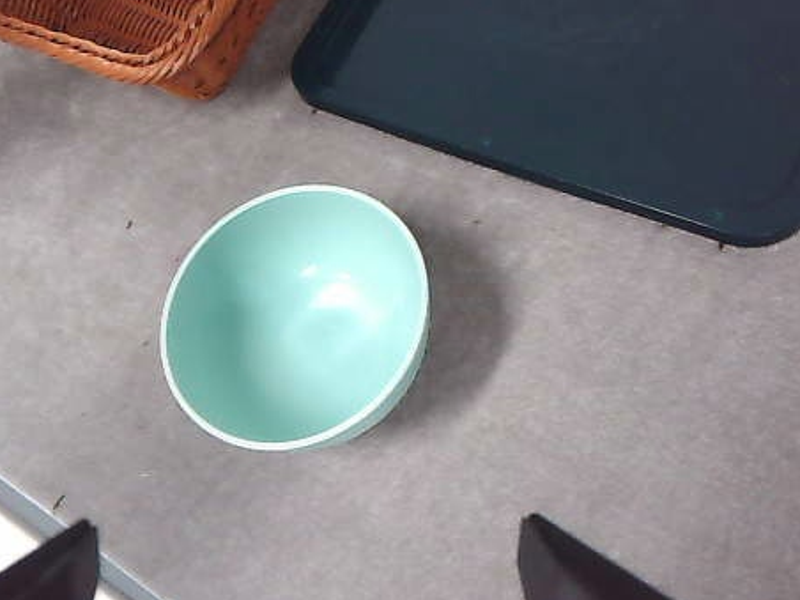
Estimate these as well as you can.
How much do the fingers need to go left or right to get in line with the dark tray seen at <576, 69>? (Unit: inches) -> 5.0 inches to the right
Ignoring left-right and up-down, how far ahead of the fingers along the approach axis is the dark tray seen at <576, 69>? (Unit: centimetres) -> 30.2 centimetres
